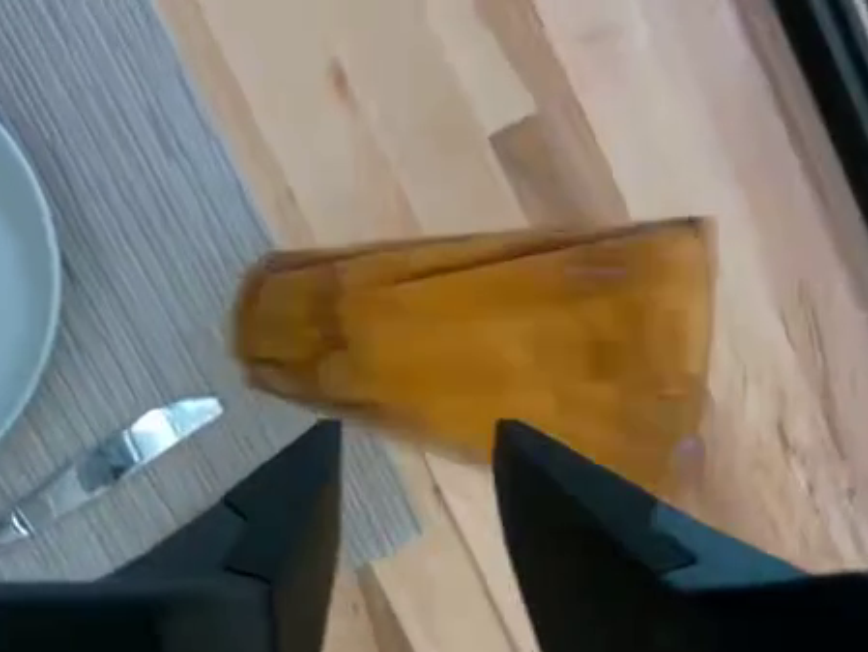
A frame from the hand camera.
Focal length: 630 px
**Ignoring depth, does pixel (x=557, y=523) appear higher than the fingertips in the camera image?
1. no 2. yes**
1. no

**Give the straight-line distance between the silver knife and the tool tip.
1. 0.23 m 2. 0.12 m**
1. 0.23 m

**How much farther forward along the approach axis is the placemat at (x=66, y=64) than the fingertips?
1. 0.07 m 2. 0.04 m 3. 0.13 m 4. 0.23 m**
4. 0.23 m

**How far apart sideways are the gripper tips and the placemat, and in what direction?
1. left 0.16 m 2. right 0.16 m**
1. left 0.16 m

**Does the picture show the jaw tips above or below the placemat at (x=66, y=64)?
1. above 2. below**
2. below

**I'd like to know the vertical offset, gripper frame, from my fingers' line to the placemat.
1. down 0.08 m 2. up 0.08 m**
2. up 0.08 m

